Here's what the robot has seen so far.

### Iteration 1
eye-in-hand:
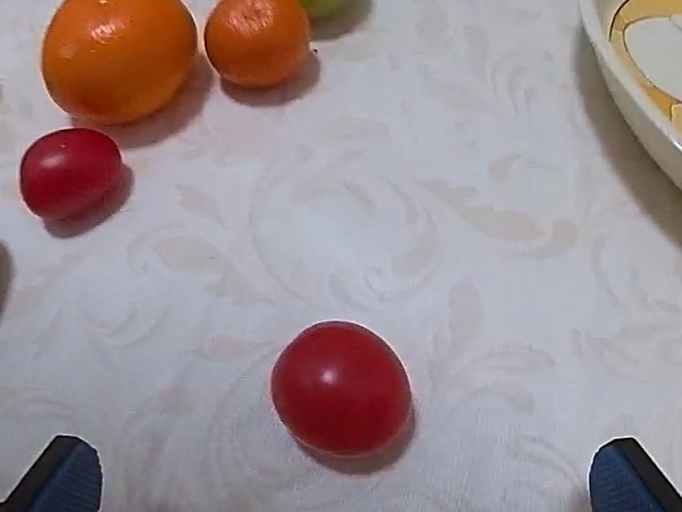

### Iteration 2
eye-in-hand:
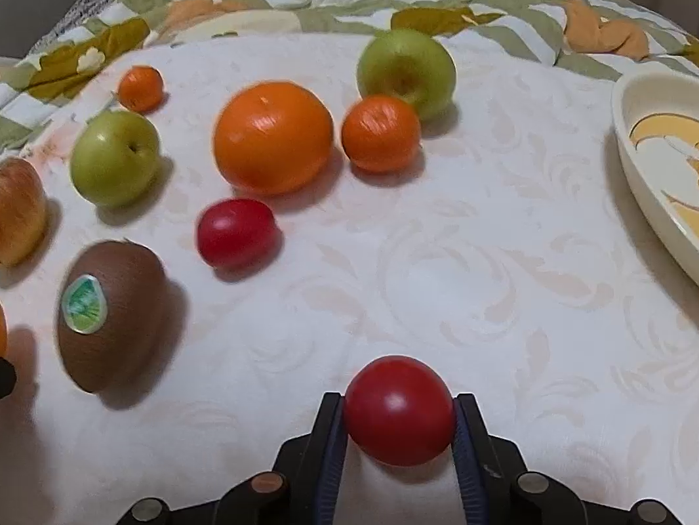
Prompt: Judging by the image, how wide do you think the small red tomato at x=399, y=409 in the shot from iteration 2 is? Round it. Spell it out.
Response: Three centimetres

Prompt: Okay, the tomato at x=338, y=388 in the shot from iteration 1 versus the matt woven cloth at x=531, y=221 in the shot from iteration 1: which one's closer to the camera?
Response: The tomato

